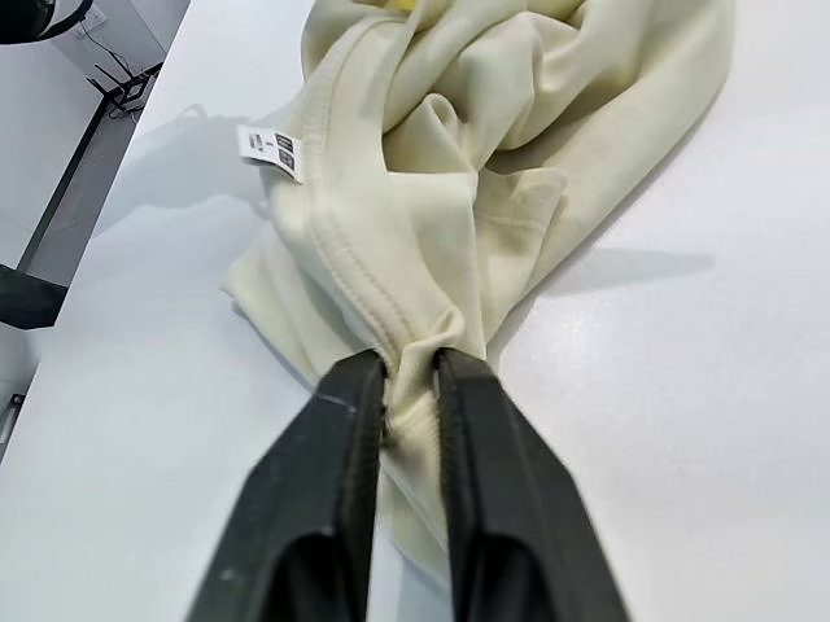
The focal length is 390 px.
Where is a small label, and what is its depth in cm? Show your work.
Position in the image: (272, 148)
Endpoints: (237, 136), (300, 161)
Apparent span = √((300 − 237)² + (161 − 136)²) = 68 px
Actual span ≈ 1.9 cm
Distance = focal length × actual span / apparent span = 390 × 1.9 / 68 = 10.9 cm
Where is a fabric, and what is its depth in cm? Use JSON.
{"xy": [474, 132], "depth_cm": 13.4}
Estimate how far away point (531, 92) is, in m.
0.13
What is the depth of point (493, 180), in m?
0.14
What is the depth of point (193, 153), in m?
0.28
